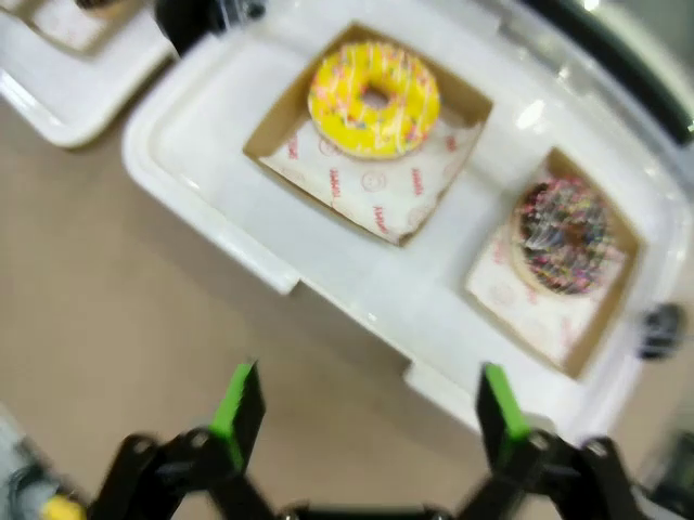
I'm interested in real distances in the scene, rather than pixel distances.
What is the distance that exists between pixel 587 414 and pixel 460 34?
13.74 inches

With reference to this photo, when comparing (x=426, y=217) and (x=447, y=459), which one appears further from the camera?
(x=447, y=459)

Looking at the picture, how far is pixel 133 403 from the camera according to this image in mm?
265

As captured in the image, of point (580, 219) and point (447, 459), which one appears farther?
point (447, 459)

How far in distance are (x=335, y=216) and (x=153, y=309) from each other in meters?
0.15

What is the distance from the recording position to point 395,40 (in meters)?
0.26

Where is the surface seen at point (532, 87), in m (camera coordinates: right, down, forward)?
(0.167, -0.163, 0.300)

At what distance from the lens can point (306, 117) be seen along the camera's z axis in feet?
0.92

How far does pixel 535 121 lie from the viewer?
11.75 inches

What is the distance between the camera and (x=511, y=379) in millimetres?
279

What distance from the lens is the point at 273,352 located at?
27.7 centimetres

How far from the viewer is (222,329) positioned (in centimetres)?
27.5

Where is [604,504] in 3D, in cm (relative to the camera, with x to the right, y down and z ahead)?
(5.9, 5.4, 6.4)

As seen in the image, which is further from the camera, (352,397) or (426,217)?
(352,397)

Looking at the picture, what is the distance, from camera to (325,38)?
0.947 ft

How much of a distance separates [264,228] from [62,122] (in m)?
0.20

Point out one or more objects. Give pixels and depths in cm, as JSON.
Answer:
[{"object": "yellow donut", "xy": [374, 98], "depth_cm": 28.1}]

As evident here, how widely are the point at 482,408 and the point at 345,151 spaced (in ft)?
0.65
